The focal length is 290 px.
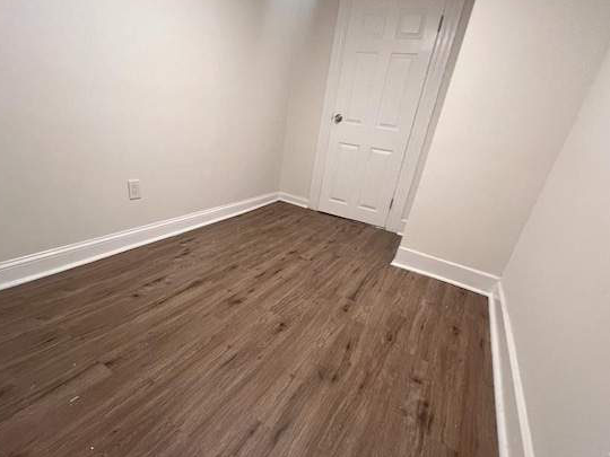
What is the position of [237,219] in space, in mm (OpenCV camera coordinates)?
(-646, -79, 2711)

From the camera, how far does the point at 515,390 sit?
3.63 ft

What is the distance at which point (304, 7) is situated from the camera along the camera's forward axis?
9.16 ft

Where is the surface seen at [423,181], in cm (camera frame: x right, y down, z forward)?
(84, -33, 212)

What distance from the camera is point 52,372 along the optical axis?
985mm

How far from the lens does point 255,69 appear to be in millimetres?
2541

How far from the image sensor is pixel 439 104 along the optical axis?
2583 mm

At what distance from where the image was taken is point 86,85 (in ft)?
4.77

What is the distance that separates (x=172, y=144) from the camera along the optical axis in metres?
2.01

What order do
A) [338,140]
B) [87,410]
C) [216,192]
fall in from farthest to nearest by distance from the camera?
[338,140]
[216,192]
[87,410]

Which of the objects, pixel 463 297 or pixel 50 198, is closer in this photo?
pixel 50 198

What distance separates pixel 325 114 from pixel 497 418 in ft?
9.09

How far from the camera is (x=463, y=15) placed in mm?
2380

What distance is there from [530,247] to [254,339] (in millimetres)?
1550

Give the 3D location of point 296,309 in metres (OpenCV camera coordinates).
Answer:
(-0.05, 0.45, 1.56)

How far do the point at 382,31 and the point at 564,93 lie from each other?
157 centimetres

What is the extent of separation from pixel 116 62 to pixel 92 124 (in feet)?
1.19

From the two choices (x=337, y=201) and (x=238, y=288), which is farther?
(x=337, y=201)

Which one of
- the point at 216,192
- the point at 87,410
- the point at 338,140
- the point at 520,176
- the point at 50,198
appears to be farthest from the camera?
the point at 338,140

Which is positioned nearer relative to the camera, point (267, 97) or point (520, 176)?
point (520, 176)

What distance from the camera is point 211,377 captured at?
1.08 meters

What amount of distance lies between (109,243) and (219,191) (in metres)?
1.02

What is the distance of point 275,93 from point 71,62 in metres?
1.79
